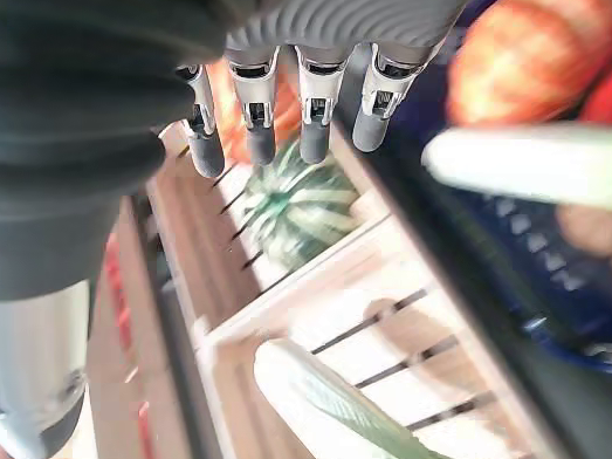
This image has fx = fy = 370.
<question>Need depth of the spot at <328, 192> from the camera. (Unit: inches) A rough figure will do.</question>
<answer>~19 inches</answer>
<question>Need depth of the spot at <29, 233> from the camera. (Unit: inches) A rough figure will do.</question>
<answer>~2 inches</answer>
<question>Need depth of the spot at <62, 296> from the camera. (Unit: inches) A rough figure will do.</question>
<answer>~2 inches</answer>
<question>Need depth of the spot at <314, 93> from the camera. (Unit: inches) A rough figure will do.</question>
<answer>~6 inches</answer>
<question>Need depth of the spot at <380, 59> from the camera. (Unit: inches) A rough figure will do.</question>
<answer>~5 inches</answer>
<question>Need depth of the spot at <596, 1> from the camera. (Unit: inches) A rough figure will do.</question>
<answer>~15 inches</answer>
